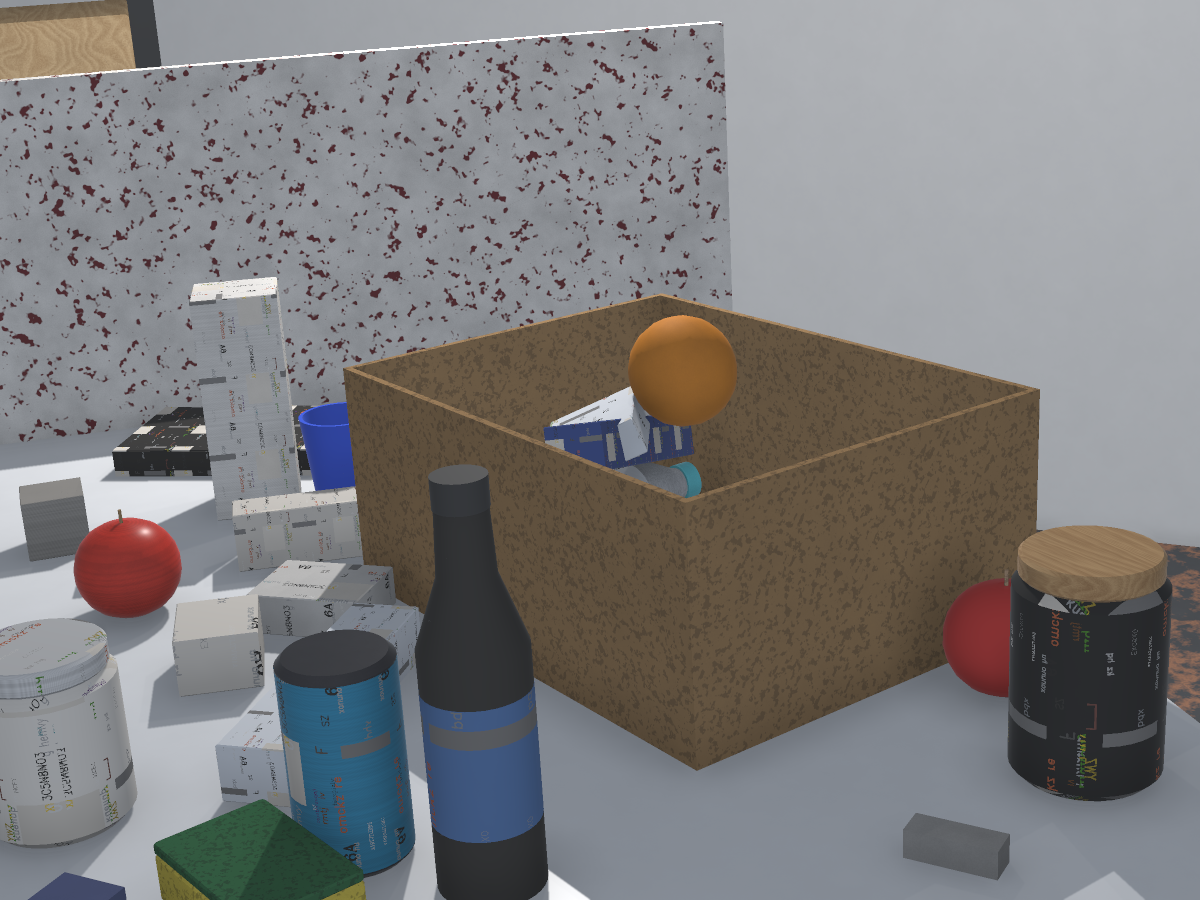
Is the box at [318, 594] nearer the camera than the bottle at [478, 707], or is it the reverse? Tell me briefly. -> The bottle is in front.
Am I right that the spot at pixel [546, 767] is closer to the camera than the spot at pixel [787, 107], or not? -> yes
Estimate depth: the spot at pixel [121, 541]. (in centimetres) Roughly is fine. Tell me briefly. -> The spot at pixel [121, 541] sits about 129 cm away.
Between the jar at [1089, 662] and the block at [53, 518], which is at greater depth? Tell me briefly. -> The more distant is the block.
Are the camera and the spot at pixel [635, 602] separated by more than 260 cm? -> no
Measure the box at [318, 594] to the block at [53, 518], straight line. (in centimetres) Roughly is fine. Tell me briefly. -> Close to 30 cm.
How far from the camera would you say the spot at pixel [445, 370] is (centimetres)? Roughly is fine. Tell me briefly. -> Roughly 136 cm.
How far does the camera sit from the spot at pixel [516, 593] (centimetres)? Roughly is fine. Tell me briefly. -> Estimated at 118 cm.
